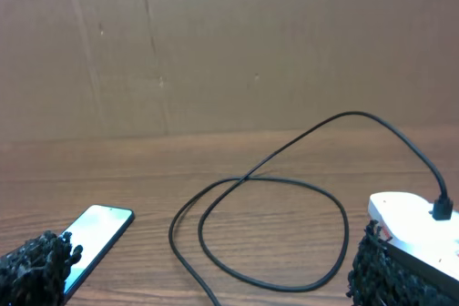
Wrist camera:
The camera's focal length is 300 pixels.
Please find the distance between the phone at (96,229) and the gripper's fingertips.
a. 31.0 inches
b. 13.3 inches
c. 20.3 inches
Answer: b.
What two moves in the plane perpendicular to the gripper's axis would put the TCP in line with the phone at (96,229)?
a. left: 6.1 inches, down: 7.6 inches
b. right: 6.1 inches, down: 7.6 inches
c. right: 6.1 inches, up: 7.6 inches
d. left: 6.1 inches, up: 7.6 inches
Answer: a.
